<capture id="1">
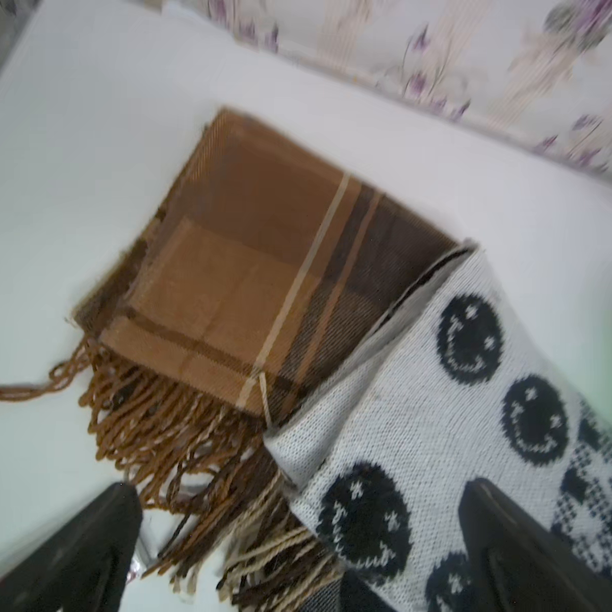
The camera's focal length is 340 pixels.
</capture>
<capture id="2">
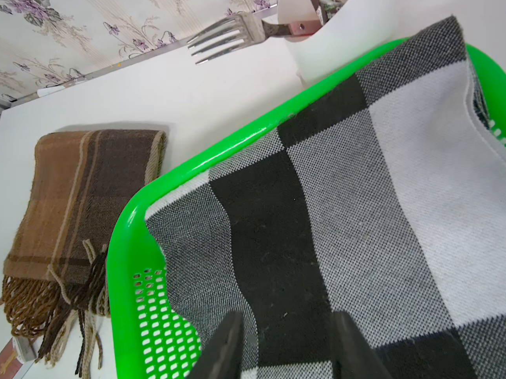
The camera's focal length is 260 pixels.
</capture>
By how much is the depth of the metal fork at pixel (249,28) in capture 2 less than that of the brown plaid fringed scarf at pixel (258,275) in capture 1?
72 millimeters

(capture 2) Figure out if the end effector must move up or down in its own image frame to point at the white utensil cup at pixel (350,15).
up

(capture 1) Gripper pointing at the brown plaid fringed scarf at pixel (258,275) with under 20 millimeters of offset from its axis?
no

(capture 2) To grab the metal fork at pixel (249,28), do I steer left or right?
left

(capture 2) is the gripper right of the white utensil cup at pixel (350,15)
no

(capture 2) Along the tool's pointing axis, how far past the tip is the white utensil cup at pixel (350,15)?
around 157 millimeters

